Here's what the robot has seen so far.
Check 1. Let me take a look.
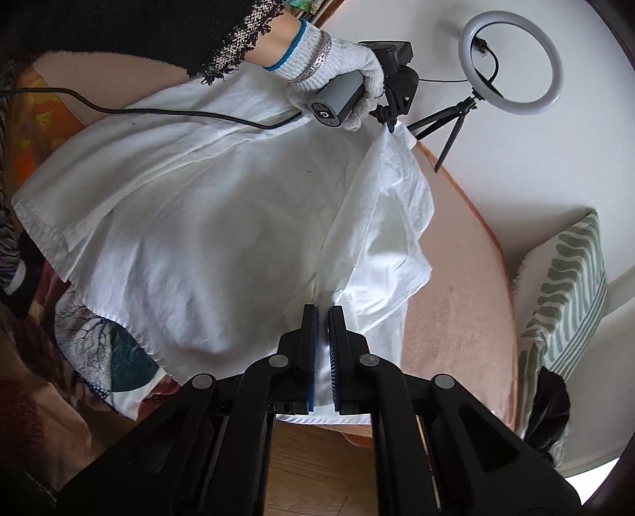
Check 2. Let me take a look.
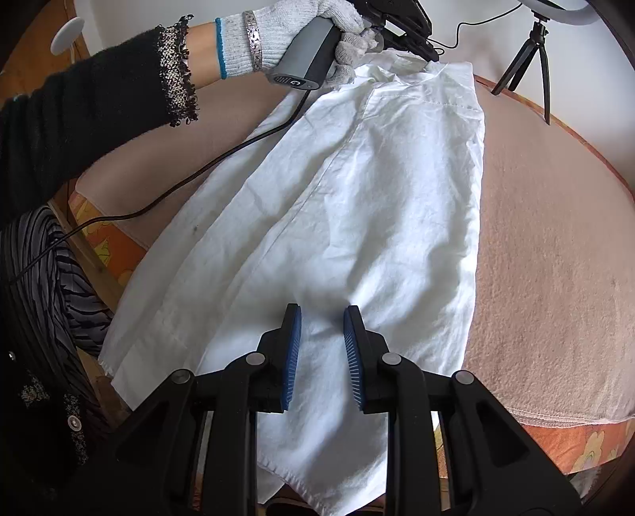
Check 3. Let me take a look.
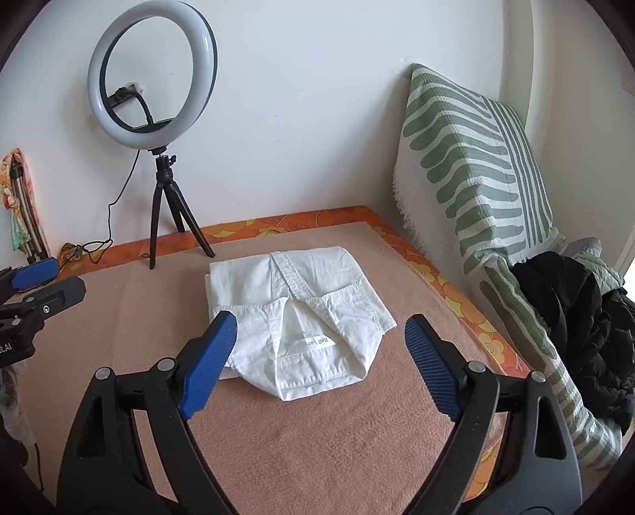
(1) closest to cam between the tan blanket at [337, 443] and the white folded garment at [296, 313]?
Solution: The tan blanket.
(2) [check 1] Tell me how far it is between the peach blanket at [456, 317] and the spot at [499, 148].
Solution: Around 533mm.
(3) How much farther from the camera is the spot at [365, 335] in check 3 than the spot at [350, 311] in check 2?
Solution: 189mm.
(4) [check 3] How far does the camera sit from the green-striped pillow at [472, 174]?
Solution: Around 456mm.
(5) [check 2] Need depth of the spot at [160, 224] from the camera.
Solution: Around 169mm.
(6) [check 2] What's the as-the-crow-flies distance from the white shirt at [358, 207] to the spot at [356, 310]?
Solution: Around 65mm.
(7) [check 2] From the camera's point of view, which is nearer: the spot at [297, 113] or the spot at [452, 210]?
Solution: The spot at [452, 210].
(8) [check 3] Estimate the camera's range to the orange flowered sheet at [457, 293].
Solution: Around 406mm.
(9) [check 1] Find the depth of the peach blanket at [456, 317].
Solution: Around 263mm.
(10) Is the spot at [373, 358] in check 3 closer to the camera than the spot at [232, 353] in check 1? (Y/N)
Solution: N.
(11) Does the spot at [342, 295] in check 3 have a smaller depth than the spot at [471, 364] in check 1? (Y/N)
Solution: N.
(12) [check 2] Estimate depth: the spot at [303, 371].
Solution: Around 105mm.
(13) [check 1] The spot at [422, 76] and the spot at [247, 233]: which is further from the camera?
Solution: The spot at [422, 76].
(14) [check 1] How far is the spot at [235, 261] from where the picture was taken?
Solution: Around 140mm.
